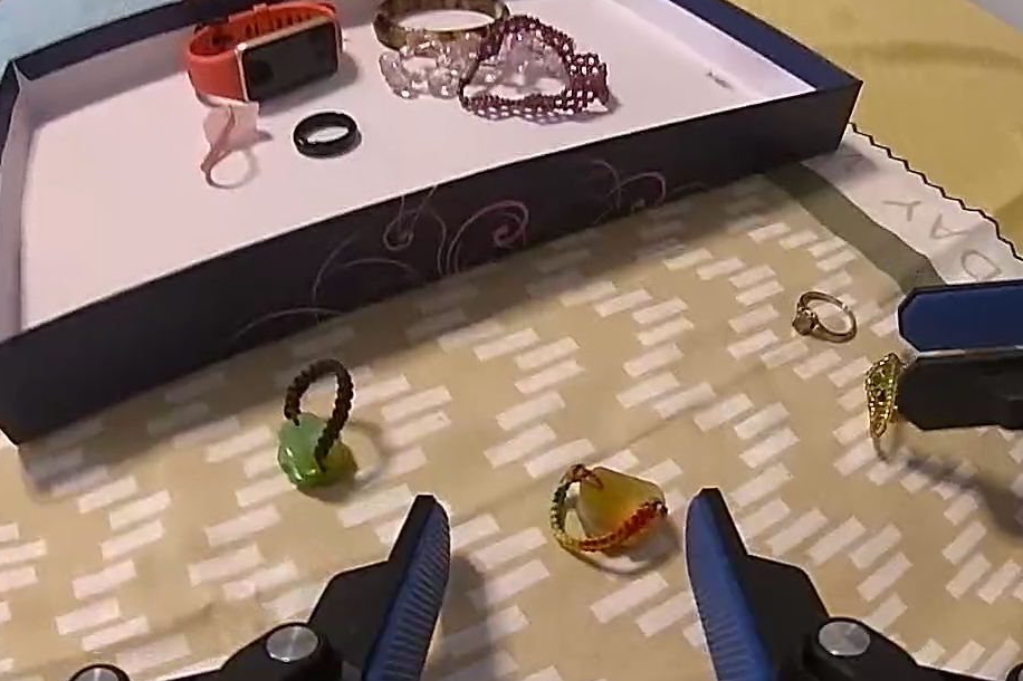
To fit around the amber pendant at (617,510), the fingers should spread 23 millimetres.
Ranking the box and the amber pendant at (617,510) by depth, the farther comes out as the box.
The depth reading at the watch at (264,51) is 218 millimetres.
